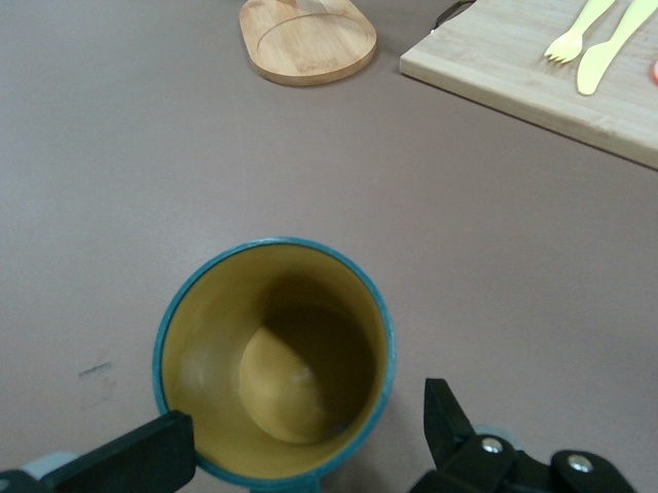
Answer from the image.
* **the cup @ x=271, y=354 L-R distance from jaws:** left 2.2 cm
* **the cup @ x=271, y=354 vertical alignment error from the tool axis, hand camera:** up 0.3 cm
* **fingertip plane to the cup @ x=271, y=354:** 4.6 cm
